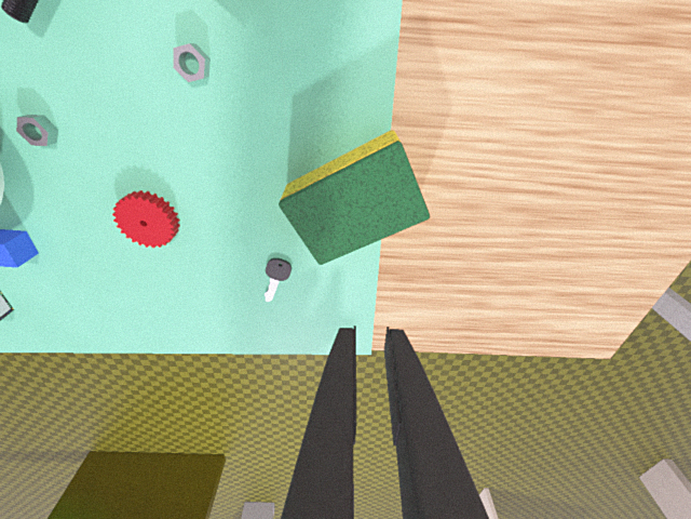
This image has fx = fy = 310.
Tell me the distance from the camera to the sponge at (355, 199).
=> The picture puts the sponge at (355, 199) at a depth of 223 mm.
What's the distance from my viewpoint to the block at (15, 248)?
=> As far as I can tell, the block at (15, 248) is 271 mm from the camera.
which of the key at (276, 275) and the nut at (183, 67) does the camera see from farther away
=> Comparing the nut at (183, 67) and the key at (276, 275), the more distant object is the key.
